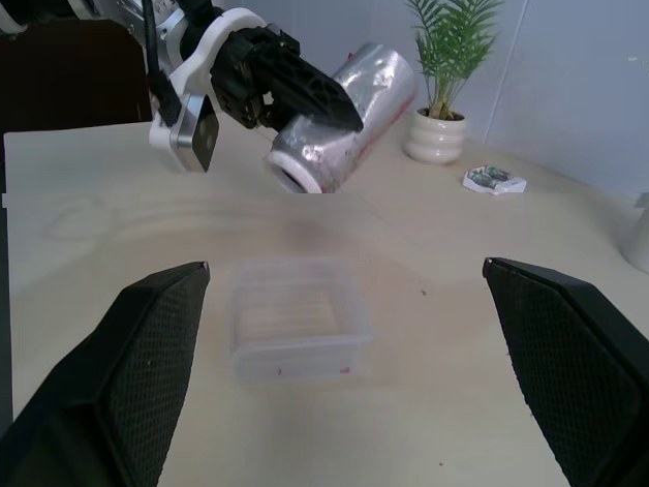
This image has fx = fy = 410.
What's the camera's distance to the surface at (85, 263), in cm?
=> The depth is 39.7 cm.
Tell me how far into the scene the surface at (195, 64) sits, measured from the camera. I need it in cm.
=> Depth: 26.2 cm.
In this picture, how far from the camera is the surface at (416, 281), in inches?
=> The camera is 16.3 in from the surface at (416, 281).
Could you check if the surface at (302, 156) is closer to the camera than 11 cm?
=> No.
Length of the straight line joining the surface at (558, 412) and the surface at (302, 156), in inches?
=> It comes to 8.4 in.
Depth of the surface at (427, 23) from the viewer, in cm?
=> Roughly 66.5 cm from the viewpoint.
